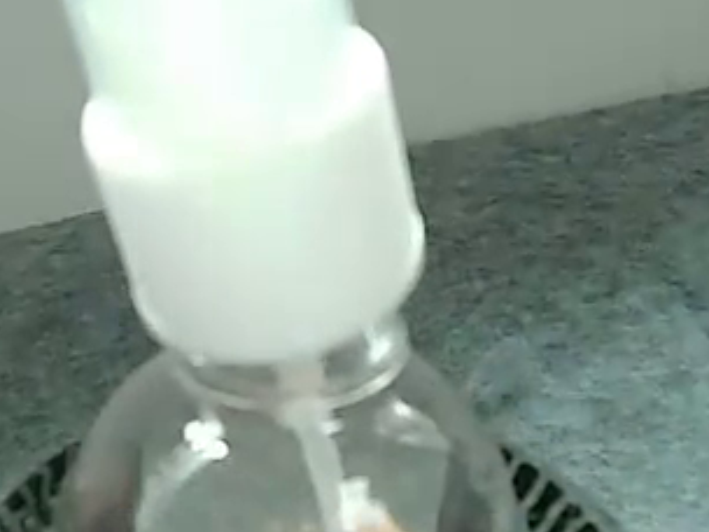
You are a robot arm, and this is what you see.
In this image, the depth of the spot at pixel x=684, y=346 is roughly 10 in.
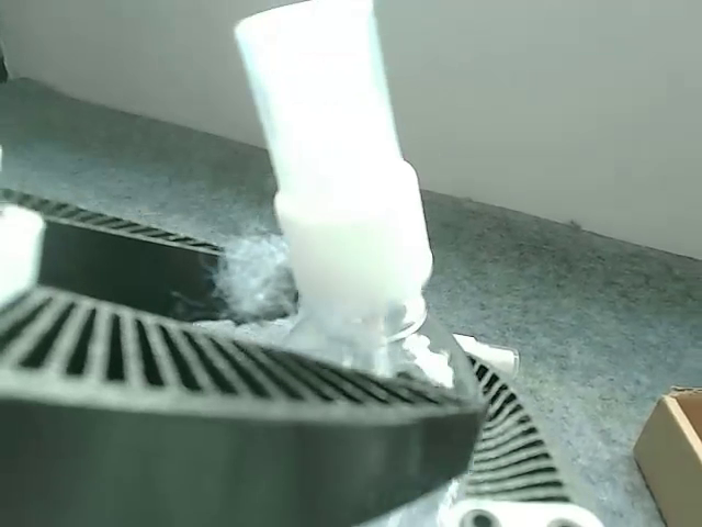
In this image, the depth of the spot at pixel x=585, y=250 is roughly 15 in.
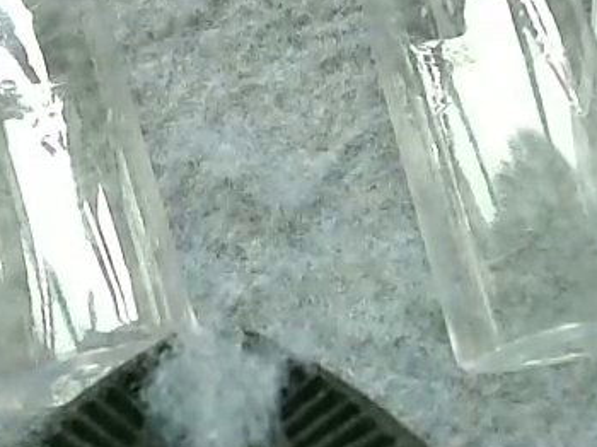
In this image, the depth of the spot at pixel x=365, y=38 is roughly 8 in.
